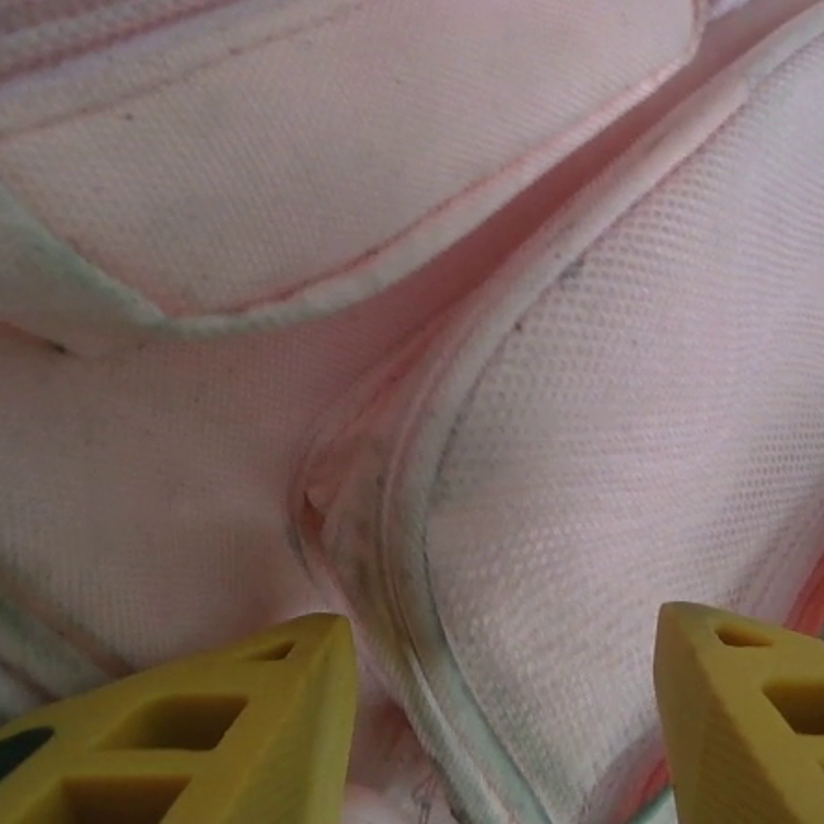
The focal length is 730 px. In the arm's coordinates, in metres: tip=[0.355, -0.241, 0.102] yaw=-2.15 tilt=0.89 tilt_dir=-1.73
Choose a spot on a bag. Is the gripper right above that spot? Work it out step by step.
Bag: at (685, 399)
Spot straight below the gripper: (488, 633)
Gap right in the image ≈ 0.042 m
Gap up in the image ≈ 0.026 m
Image right, in the arm's axes = (cos(yaw), sin(yaw)) = (cos(-2.15), sin(-2.15)) = (-0.547, -0.837)
Image up, in the arm's axes = (-sin(yaw), cos(yaw)) = (0.837, -0.547)
Move = gap right × image right + gap up × image up = 0.042 × (-0.547, -0.837) + 0.026 × (0.837, -0.547) = (-0.001, -0.049) m
Target = tip + move = (0.355, -0.241) + (-0.001, -0.049) = (0.354, -0.290) m
Distance to move = √((-0.001)² + (-0.049)²) = 0.049 m
Lined up (within 0.02 m)? 0.049 ≥ 0.02, so no
